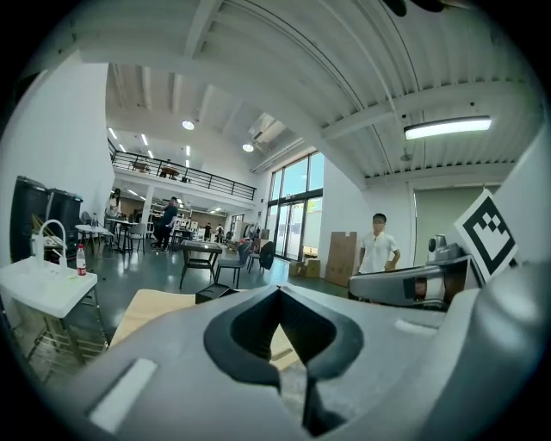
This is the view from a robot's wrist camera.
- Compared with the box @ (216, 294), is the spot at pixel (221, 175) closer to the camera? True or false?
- False.
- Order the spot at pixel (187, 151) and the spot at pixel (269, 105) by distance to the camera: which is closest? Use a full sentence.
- Of the two, the spot at pixel (187, 151) and the spot at pixel (269, 105), the one nearest the camera is the spot at pixel (269, 105).
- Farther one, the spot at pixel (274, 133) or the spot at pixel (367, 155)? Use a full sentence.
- Comparing the spot at pixel (367, 155) and the spot at pixel (274, 133), the more distant object is the spot at pixel (274, 133).
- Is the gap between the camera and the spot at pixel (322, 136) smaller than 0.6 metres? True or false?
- False.
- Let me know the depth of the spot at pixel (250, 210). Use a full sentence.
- From the viewpoint of this photo, the spot at pixel (250, 210) is 6.92 metres away.
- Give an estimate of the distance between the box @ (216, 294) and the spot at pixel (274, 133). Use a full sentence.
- The box @ (216, 294) and the spot at pixel (274, 133) sit about 5.53 metres from each other.
